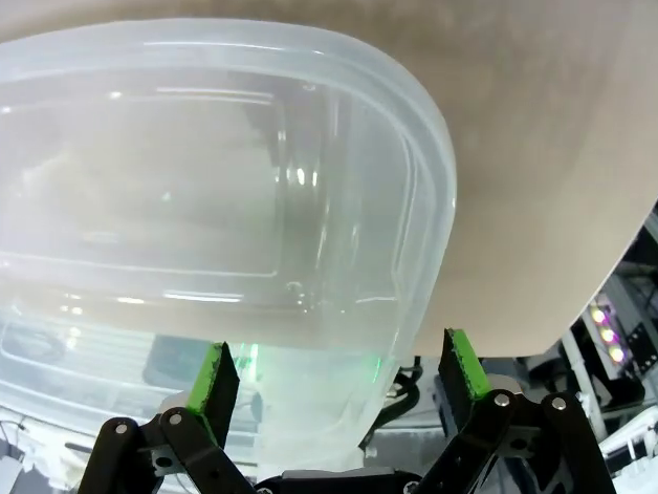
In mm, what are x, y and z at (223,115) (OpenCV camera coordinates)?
(-47, -59, 161)

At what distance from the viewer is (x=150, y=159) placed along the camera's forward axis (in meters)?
0.17

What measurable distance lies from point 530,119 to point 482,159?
0.03 m

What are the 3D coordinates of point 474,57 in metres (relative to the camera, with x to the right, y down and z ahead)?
(0.062, -0.082, 0.142)

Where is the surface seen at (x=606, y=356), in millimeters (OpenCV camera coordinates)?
(1275, 491, 1367)

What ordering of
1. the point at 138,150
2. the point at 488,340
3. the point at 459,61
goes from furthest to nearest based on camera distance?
the point at 488,340, the point at 138,150, the point at 459,61

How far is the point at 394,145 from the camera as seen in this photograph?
0.17m

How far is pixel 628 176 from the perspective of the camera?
0.18 metres

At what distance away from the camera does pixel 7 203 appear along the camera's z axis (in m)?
0.19

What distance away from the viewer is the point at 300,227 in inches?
7.96

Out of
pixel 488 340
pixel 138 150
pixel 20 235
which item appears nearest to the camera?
pixel 138 150

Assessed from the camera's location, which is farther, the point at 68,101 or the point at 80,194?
the point at 80,194

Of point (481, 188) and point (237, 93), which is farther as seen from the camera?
point (481, 188)

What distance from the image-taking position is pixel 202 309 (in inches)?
9.34

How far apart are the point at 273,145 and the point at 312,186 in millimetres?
28

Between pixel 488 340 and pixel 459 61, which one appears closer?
pixel 459 61

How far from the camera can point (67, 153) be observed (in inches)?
6.60

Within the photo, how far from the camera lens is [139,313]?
0.24 m

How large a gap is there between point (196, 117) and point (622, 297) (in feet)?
5.07

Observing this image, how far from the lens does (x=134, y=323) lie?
0.799ft

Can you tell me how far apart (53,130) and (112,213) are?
0.06 m

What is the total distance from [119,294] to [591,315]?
6.367 ft

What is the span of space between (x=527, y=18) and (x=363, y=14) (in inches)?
2.85
